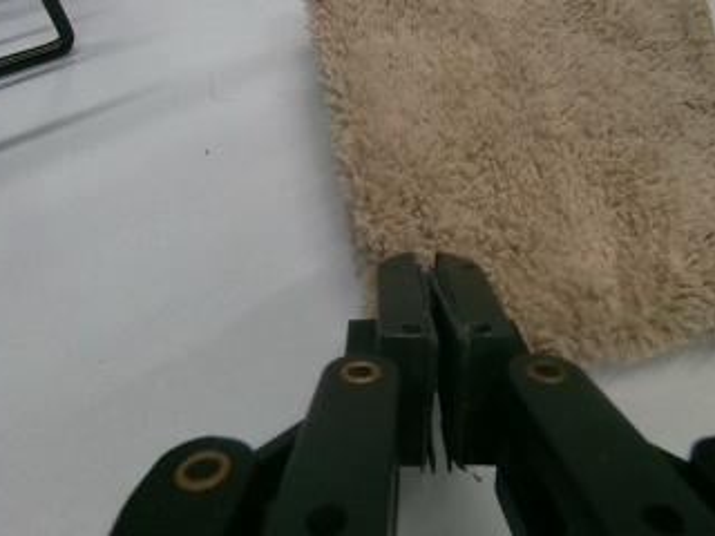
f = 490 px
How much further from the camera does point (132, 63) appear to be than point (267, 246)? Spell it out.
one inch
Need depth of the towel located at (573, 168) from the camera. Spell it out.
five inches
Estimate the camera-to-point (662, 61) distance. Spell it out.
six inches
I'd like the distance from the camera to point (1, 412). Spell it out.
four inches
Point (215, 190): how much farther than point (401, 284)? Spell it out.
two inches
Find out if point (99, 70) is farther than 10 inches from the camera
nope
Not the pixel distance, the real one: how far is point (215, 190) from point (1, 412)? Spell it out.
three inches
